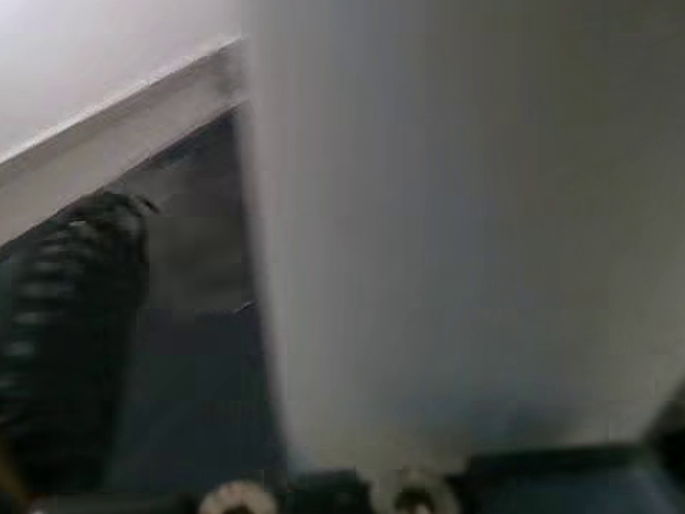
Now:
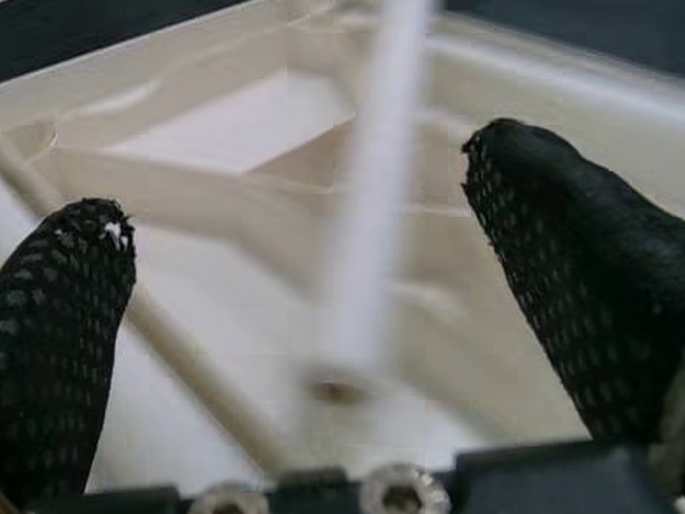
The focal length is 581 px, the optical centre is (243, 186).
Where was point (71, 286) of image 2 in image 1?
on the gripper
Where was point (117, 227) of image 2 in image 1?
on the gripper
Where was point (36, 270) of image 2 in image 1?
on the gripper
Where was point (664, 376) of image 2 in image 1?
on the gripper
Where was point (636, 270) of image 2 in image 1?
on the gripper
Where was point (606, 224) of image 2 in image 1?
on the gripper
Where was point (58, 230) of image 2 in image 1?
on the gripper
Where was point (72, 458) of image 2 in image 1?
on the gripper
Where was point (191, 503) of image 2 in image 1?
on the gripper
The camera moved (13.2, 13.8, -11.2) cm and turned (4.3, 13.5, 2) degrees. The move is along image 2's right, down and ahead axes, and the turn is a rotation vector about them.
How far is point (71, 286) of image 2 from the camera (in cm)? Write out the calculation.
Match in image 1: it moves with the camera, so can't triangulate
Depth ≈ 8.0 cm
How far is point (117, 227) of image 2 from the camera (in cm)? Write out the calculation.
Match in image 1: it moves with the camera, so can't triangulate
Depth ≈ 9.9 cm
